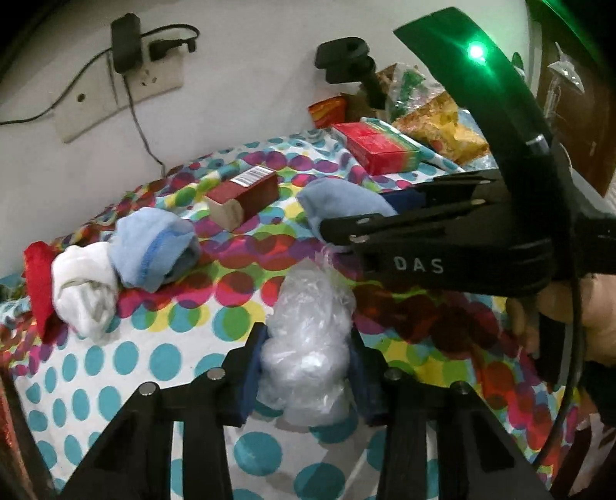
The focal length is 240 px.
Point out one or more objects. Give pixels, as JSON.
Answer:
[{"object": "crumpled clear plastic bag", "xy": [308, 338]}]

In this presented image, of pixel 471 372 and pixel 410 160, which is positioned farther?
pixel 410 160

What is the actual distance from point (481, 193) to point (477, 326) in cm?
9.0

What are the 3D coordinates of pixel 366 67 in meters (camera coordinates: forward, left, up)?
(0.234, -0.087, 0.276)

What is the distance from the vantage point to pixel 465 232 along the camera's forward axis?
2.57 inches

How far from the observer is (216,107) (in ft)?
0.802

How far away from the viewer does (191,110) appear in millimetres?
227

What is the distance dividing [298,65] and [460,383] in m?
0.395

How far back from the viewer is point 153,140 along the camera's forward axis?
223 mm

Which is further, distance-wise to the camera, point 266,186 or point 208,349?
point 266,186

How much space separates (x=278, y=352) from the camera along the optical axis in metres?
0.093

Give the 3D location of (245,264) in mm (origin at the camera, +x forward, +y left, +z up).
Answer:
(163, 42, 1)

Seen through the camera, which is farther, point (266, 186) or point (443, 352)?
point (266, 186)

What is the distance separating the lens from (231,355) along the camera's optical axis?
0.089 m

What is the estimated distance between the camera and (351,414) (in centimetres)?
9.9

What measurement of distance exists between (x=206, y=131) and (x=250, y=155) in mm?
95

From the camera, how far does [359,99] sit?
310 millimetres

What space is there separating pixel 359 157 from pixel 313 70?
185 mm
